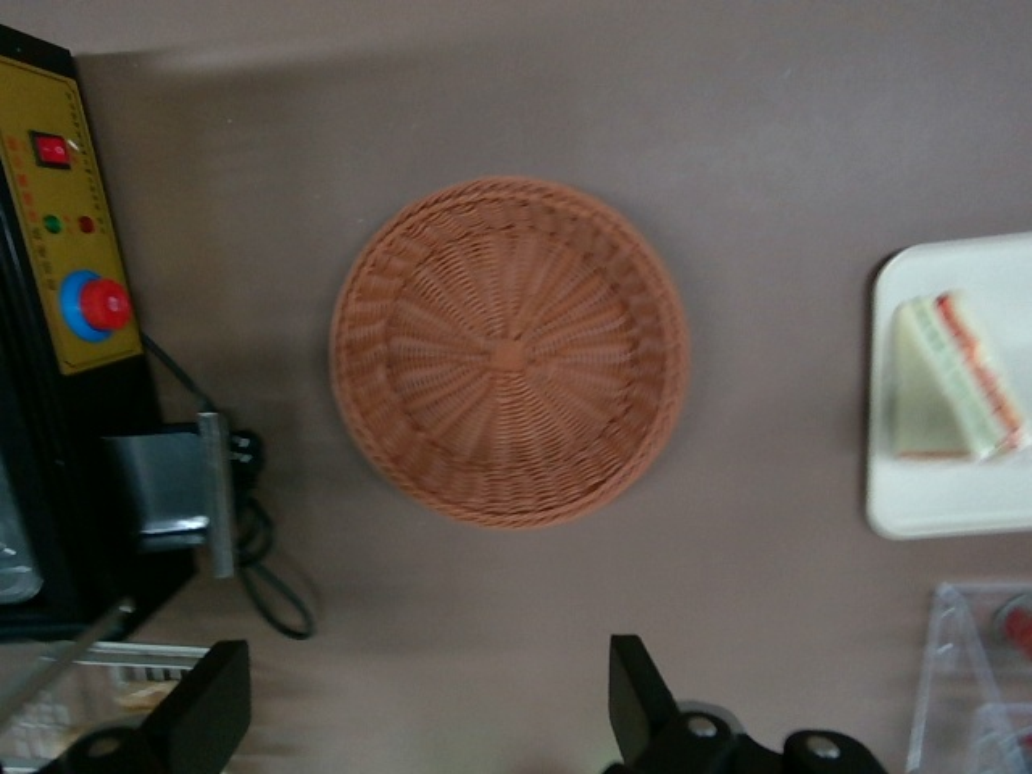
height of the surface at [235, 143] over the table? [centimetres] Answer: It's 0.0 cm up.
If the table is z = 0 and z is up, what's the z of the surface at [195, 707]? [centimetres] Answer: Its height is 46.9 cm.
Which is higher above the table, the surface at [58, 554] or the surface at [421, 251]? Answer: It's the surface at [58, 554].
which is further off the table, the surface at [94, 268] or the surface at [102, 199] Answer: The surface at [94, 268] is higher.
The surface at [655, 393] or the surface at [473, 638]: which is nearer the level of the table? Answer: The surface at [473, 638] is lower.
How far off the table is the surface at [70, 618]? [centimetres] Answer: It's 14.8 cm up.
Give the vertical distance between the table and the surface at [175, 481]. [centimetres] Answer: It's 6.7 cm up.
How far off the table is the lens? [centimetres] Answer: The camera is at 55.9 cm.
